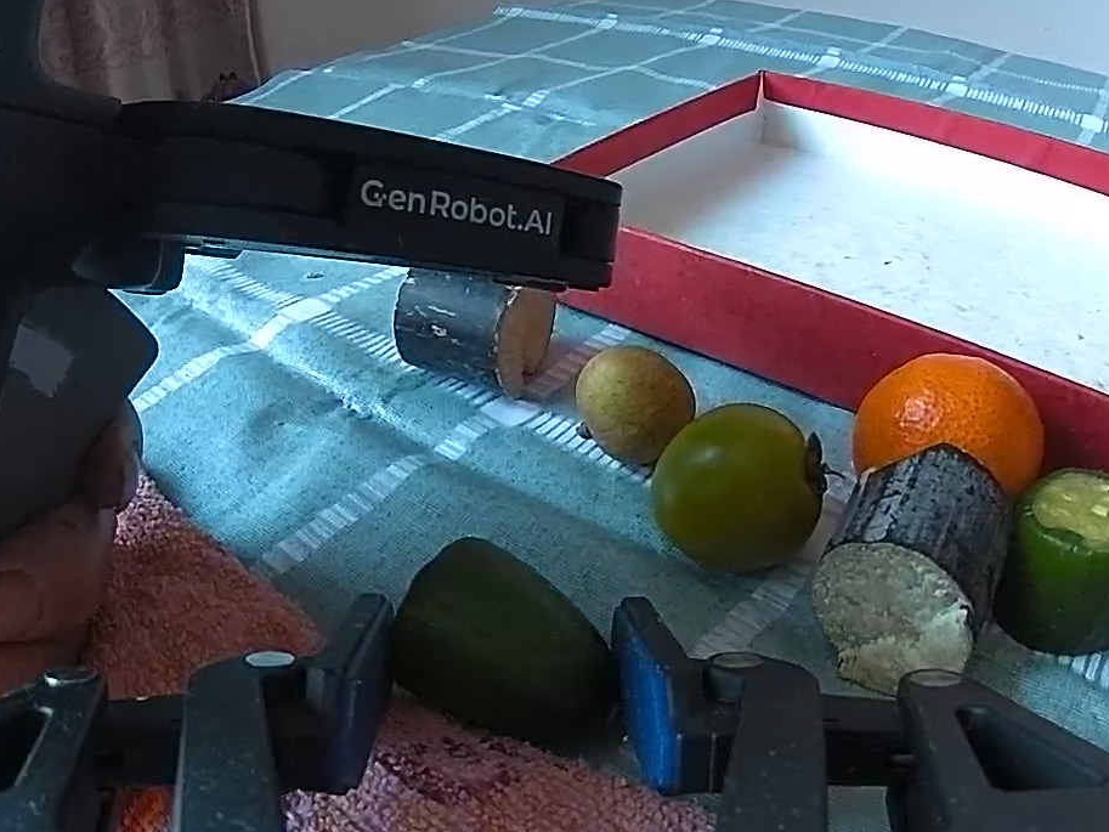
After a horizontal mirror of the image, is the green tomato @ x=737, y=487 found to the left or right of the cut green fruit @ x=1088, y=536? right
If the robot turns its camera a little to the left, does the green tomato @ x=737, y=487 move toward the middle of the view? no
Loading items starting from the right side of the image, is the small tan fruit @ x=635, y=398 loaded after or before the cut green fruit @ x=1088, y=536? after
